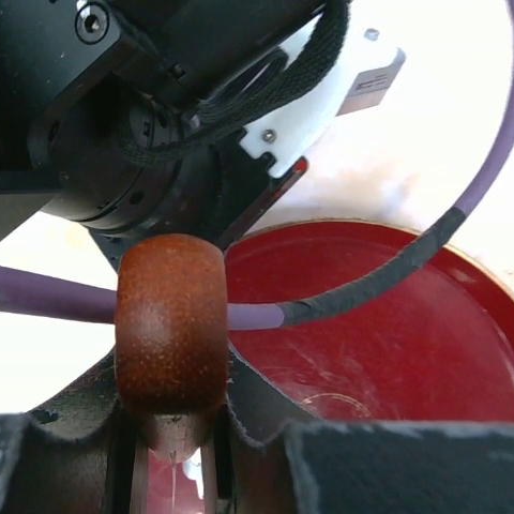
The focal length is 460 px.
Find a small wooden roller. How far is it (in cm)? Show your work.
Pixel: (171, 353)
Endpoints: (115, 348), (227, 348)
Size in pixels = 227 - 115 = 112 px
True size ~ 1.7 cm
Distance from the camera = focal length * true size / size in pixels = 460 * 1.7 / 112 = 7.0 cm
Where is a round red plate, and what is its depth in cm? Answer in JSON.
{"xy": [437, 353], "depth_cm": 31.3}
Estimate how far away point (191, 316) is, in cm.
6.8
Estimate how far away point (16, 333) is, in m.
0.316
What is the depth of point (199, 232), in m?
0.201
